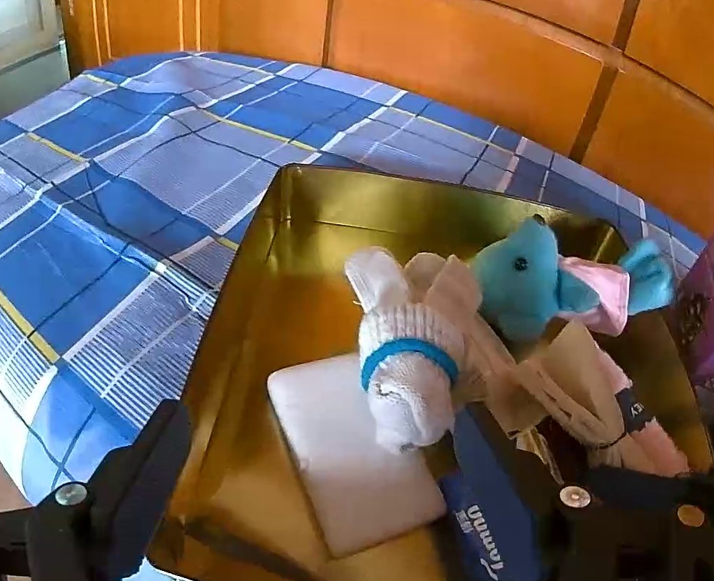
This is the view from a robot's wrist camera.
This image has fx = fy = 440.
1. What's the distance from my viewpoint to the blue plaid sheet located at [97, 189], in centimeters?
33.2 centimeters
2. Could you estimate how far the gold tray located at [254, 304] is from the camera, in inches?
10.7 inches
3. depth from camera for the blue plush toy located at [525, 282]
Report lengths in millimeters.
254 millimeters
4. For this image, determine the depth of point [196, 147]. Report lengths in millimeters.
398 millimeters
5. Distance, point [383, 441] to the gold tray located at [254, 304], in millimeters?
128 millimeters
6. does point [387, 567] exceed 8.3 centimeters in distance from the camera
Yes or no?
Yes
